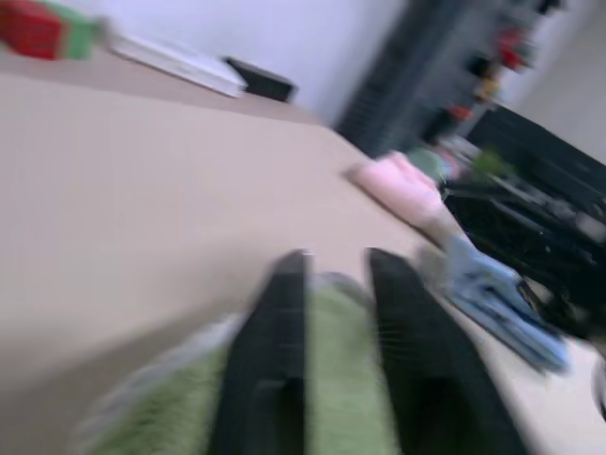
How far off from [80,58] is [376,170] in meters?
0.396

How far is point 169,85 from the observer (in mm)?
491

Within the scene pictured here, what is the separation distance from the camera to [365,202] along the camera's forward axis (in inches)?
20.14

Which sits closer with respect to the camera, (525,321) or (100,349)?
(100,349)

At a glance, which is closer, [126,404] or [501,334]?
[126,404]

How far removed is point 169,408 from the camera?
4.95 inches

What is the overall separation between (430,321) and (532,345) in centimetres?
37.8

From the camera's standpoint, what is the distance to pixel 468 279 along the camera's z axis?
0.389 metres

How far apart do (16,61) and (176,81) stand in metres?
0.216

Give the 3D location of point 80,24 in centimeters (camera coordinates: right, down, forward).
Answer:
(-23.0, -21.2, 37.9)

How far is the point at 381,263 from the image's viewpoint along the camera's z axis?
0.088 metres

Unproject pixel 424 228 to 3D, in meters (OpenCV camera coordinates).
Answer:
(0.172, 0.000, 0.527)

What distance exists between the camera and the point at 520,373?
1.117 ft

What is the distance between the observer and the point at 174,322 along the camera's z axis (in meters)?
0.183

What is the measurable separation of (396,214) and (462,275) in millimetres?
166

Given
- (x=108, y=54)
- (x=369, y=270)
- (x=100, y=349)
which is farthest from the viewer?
(x=108, y=54)

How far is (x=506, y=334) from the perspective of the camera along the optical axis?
378 millimetres

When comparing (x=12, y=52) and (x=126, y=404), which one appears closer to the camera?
(x=126, y=404)

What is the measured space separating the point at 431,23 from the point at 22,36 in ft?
3.225

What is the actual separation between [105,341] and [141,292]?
1.39 inches

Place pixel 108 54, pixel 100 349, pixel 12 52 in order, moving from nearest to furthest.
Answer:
pixel 100 349
pixel 12 52
pixel 108 54

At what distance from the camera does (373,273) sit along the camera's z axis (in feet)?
0.282

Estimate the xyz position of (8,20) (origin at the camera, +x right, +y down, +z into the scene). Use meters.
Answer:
(-0.268, -0.190, 0.334)
